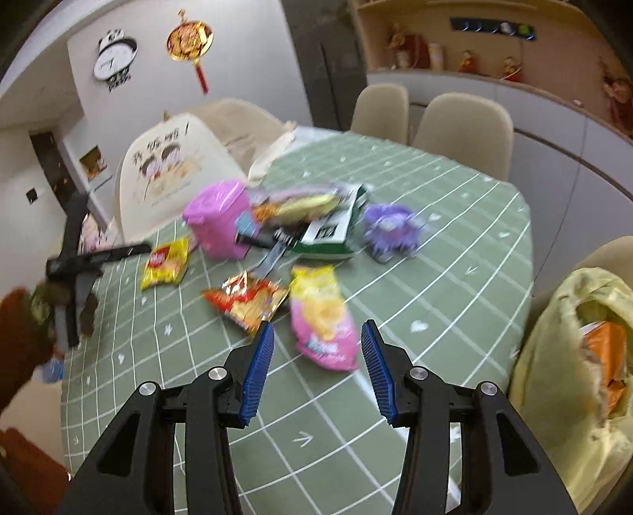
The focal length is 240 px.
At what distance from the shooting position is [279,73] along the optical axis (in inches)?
63.75

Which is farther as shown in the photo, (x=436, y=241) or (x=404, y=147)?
(x=404, y=147)

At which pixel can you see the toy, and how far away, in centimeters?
(391, 232), 26.4 centimeters

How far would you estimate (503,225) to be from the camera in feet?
0.917

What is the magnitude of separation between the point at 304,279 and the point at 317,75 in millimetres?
1995

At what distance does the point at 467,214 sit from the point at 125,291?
60.3 cm

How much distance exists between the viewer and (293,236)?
1.070 feet

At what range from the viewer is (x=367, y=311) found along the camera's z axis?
0.790 ft

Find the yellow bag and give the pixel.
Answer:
(577, 380)

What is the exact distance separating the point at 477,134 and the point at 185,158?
0.888m

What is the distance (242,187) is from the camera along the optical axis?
1.017 feet

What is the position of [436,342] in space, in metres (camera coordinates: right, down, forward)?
(0.110, 0.070, 0.199)

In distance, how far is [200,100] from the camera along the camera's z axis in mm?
1459

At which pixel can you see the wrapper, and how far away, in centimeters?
(248, 300), 25.5 centimeters

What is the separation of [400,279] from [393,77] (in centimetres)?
136.0

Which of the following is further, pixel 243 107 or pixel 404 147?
pixel 243 107

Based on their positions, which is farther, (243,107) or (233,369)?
(243,107)

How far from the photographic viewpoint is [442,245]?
0.281 m

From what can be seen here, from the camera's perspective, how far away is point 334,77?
4.616 ft

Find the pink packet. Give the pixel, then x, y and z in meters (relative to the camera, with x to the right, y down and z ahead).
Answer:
[323, 325], at (0.006, 0.053, 0.218)

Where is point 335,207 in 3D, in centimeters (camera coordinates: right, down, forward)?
(2.5, -7.9, 32.1)
